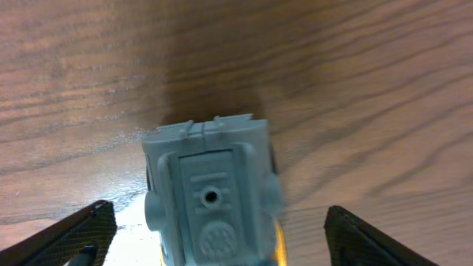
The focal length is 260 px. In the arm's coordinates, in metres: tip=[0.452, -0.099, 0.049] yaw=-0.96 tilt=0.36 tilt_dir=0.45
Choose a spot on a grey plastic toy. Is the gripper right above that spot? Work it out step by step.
Grey plastic toy: pixel (214, 201)
Where the gripper would land: (217, 223)
Gap right in the image ≈ -0.002 m
Gap up in the image ≈ 0.013 m
Image right, in the arm's axes = (cos(yaw), sin(yaw)) = (cos(-0.96), sin(-0.96)) = (0.574, -0.819)
Image up, in the arm's axes = (-sin(yaw), cos(yaw)) = (0.819, 0.574)
Move = gap right * image right + gap up * image up = -0.002 * (0.574, -0.819) + 0.013 * (0.819, 0.574) = (0.009, 0.009) m
Goal = tip + move = (0.452, -0.099) + (0.009, 0.009) = (0.461, -0.090) m
Distance to move = sqrt(0.009^2 + 0.009^2) = 0.013 m
Lined up (within 0.02 m)? 0.013 < 0.02, so yes
